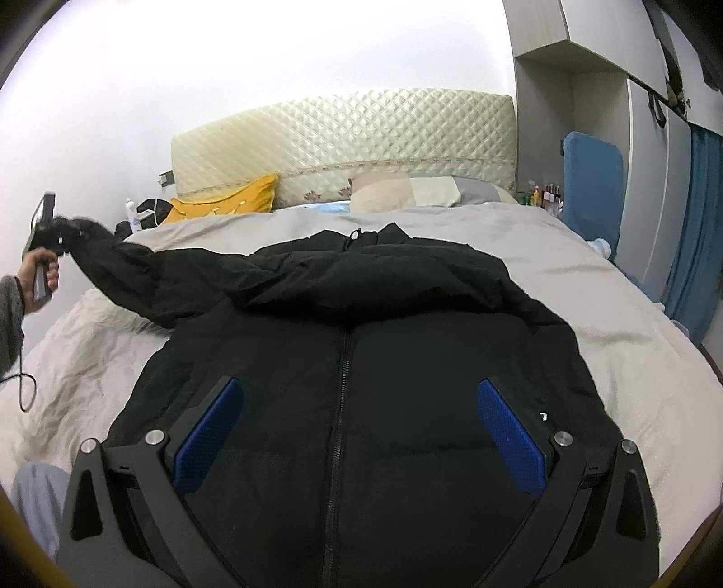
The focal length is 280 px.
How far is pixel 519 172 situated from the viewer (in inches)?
43.11

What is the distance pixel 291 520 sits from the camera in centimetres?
14.9

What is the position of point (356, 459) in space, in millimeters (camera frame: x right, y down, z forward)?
(-1, 128, 195)

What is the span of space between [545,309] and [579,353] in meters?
0.078

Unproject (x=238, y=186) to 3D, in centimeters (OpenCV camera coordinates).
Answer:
(-58.7, -55.1, 120.3)

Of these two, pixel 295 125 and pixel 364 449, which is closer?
pixel 364 449

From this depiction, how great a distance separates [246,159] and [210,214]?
328mm

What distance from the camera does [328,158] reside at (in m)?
1.141

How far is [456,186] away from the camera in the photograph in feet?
3.040

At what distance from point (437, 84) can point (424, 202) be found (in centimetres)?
68.6

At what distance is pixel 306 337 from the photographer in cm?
32.8

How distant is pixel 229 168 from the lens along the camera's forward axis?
1.162 m

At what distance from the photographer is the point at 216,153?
1120mm

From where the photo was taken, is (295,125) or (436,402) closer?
(436,402)

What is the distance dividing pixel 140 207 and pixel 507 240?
1961mm

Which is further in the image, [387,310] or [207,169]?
[207,169]

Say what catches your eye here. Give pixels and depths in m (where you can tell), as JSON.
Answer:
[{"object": "zip", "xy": [341, 407], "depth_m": 0.244}, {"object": "headboard", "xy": [343, 131], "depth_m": 1.077}, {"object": "bed", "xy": [609, 326]}]

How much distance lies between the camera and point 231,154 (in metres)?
1.127
